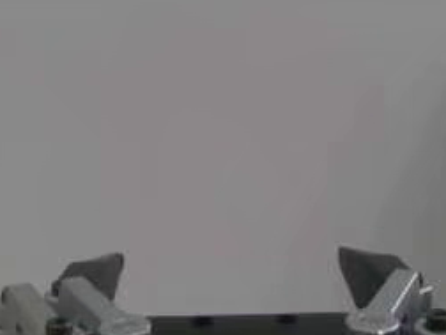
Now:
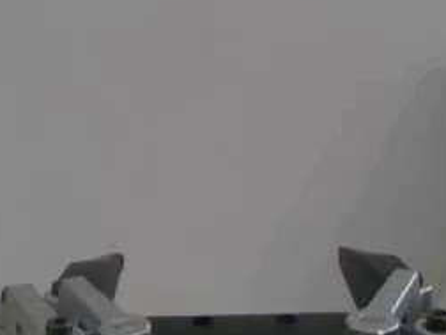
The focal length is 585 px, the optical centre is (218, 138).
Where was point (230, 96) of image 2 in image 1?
[263, 107]
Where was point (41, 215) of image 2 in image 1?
[82, 226]
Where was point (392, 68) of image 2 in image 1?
[422, 75]
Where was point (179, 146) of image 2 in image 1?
[213, 157]
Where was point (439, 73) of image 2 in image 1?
out of view
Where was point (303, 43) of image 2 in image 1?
[333, 53]
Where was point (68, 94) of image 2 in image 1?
[105, 110]
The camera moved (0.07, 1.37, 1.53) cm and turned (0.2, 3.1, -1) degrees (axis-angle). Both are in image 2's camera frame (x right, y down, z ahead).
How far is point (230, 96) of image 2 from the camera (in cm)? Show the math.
Match in image 1: (263, 107)
Lens distortion: small
With the camera's turn undone = (263, 107) rotated by (-0.2, -3.1, 1) degrees = (232, 110)
Parallax in y = 110 - 96 = 14 px
Pixels from centre = 110 - 138 = -28 px
Depth = (focal length * move down - pixels from centre * move ahead) / parallax = (585 * 1.37 - (-28) * 1.53) / 14 = (801.45 - (-42.84)) / 14 = 844.29 / 14 = 60.3 cm
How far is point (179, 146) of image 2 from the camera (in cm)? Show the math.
Match in image 1: (213, 157)
Lens distortion: small
With the camera's turn undone = (213, 157) rotated by (-0.2, -3.1, 1) degrees = (181, 159)
Parallax in y = 159 - 146 = 13 px
Pixels from centre = 159 - 138 = 21 px
Depth = (focal length * move down - pixels from centre * move ahead) / parallax = (585 * 1.37 - 21 * 1.53) / 13 = (801.45 - 32.13) / 13 = 769.32 / 13 = 59.2 cm
